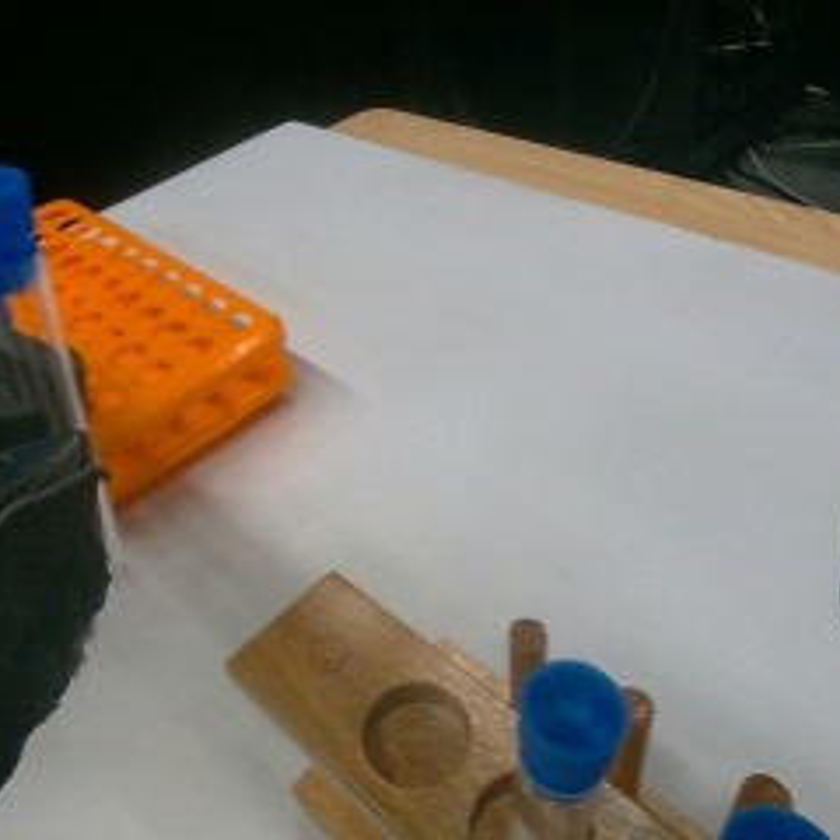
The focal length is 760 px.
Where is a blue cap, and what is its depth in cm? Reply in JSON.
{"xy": [572, 708], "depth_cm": 11.6}
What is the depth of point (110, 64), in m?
1.111
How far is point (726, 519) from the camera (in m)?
0.289
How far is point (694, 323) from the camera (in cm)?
38.1
